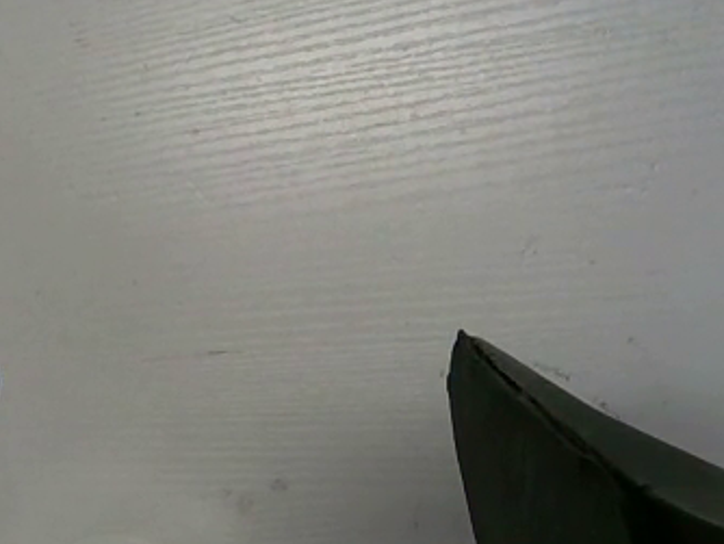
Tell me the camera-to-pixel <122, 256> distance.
0.310 m
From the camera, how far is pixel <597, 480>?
0.090 m
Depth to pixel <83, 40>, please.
0.308 m
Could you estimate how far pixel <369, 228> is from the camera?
0.298 m
